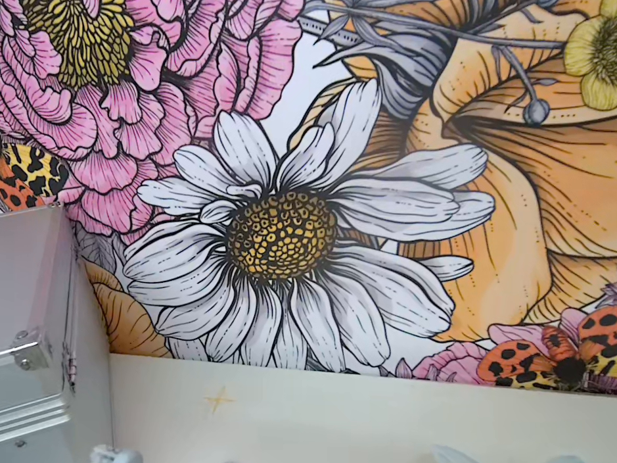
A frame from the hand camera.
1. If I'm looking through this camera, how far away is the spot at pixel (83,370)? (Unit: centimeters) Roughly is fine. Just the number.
29
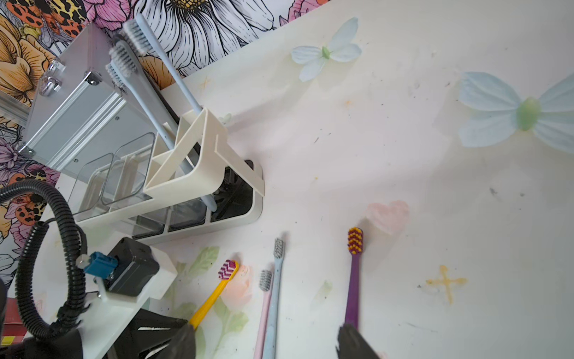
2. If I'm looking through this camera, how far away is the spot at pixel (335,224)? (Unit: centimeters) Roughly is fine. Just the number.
25
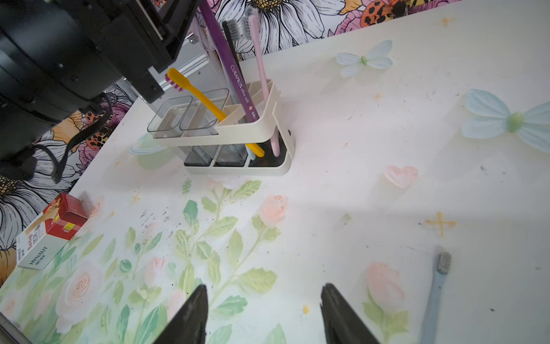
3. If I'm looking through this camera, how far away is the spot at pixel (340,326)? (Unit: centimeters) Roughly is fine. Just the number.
7
